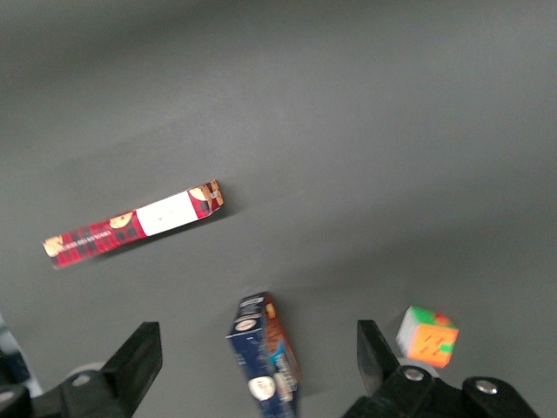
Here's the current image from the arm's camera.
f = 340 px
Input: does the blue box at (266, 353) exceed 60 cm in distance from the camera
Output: Nope.
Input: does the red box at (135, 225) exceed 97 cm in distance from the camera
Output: Nope.
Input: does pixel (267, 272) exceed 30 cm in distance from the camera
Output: Yep.
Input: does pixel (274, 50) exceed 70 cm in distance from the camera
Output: Nope.
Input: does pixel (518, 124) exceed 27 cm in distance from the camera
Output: Yep.
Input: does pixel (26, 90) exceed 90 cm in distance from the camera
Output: Nope.
